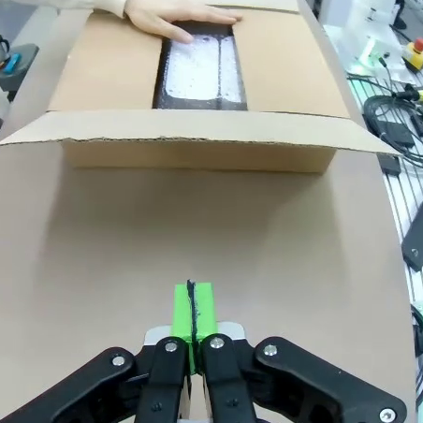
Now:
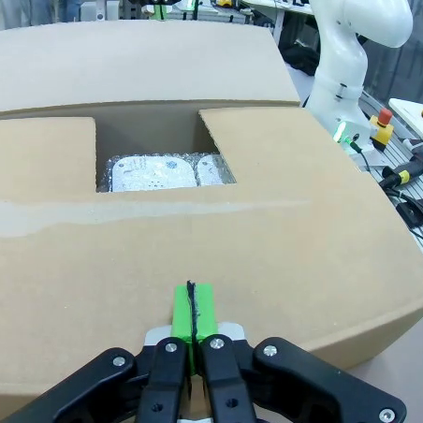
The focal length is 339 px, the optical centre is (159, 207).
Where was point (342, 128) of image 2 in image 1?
[372, 45]
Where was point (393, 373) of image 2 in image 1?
[334, 188]
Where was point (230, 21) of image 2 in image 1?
out of view
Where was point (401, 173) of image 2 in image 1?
[420, 91]
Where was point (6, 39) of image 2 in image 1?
out of view
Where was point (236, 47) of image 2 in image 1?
out of view
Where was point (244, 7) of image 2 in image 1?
out of view
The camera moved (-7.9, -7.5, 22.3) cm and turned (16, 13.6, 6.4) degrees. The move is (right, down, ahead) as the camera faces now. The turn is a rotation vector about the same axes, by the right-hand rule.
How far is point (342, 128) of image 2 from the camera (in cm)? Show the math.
In image 1: (372, 45)
Lens distortion: too large to triangulate
Depth by eye ≈ 65.8 cm
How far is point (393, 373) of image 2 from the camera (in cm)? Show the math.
In image 1: (334, 188)
Lens distortion: too large to triangulate
Depth by eye ≈ 22.8 cm
